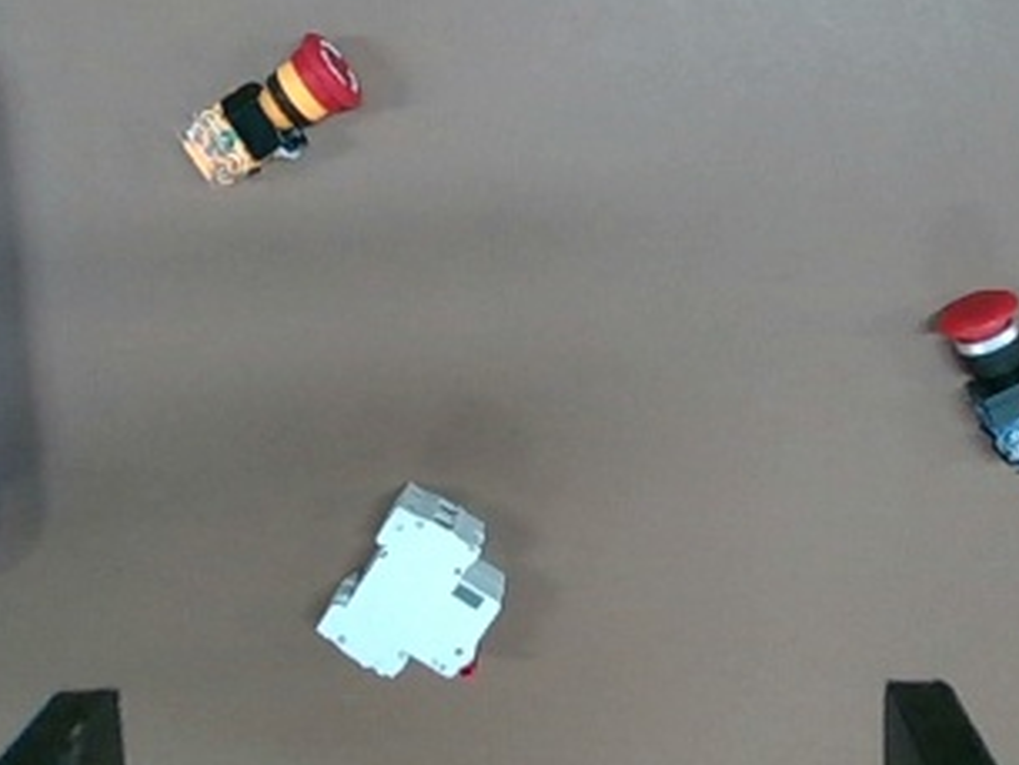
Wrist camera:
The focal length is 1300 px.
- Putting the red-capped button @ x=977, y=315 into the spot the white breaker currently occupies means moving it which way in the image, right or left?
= left
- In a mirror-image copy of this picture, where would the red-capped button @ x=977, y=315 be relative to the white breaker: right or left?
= left
